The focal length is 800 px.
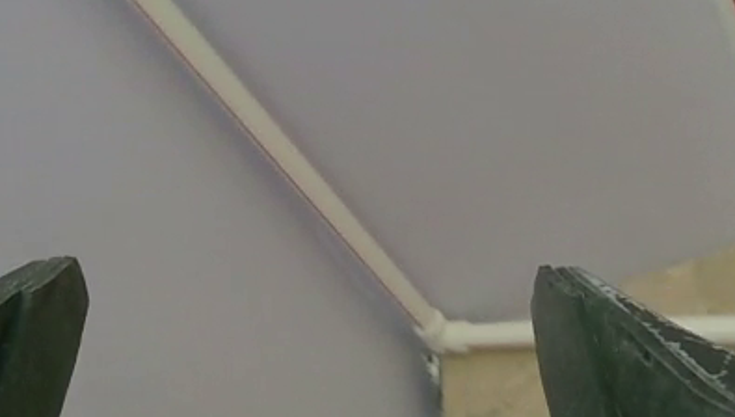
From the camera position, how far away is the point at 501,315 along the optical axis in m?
0.849

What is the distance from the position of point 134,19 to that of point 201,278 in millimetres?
203

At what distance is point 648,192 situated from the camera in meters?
0.726

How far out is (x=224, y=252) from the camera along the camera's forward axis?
629 mm

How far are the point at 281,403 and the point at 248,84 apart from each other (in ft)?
0.848

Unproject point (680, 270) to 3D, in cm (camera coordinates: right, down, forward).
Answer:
(30.0, 5.9, 78.2)

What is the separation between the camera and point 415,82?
2.162 feet

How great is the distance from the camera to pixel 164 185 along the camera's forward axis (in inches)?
23.04

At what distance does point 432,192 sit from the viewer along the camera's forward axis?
740 mm

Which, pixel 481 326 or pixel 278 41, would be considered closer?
pixel 278 41

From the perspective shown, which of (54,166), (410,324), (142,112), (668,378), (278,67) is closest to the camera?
(668,378)

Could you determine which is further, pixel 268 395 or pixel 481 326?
pixel 481 326

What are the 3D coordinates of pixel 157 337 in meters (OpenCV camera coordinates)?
(-0.138, 0.084, 0.525)

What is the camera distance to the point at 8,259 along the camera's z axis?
0.448 m

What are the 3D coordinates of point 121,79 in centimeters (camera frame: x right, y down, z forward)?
(-18.2, -9.6, 58.0)

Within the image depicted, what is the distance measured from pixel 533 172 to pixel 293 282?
23.4 centimetres

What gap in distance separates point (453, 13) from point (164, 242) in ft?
0.910

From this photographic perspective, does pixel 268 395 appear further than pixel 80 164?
Yes

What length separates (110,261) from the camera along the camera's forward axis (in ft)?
1.670

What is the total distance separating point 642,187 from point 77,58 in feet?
1.607

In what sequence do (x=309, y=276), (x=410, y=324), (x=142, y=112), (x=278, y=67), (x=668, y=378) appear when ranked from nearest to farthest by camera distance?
(x=668, y=378) → (x=142, y=112) → (x=278, y=67) → (x=309, y=276) → (x=410, y=324)

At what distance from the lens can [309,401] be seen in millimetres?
669

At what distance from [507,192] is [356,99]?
16.9 centimetres
